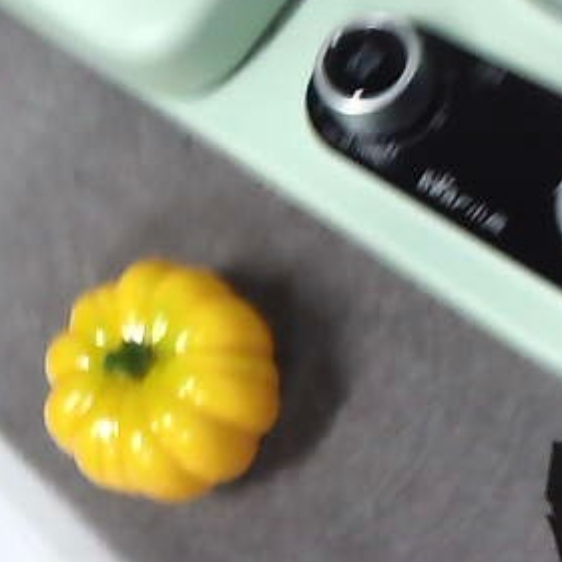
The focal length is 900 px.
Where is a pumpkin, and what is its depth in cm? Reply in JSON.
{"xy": [159, 378], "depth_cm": 29.3}
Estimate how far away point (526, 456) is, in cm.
29.0
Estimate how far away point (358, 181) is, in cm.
28.0
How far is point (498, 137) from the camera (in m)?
0.265
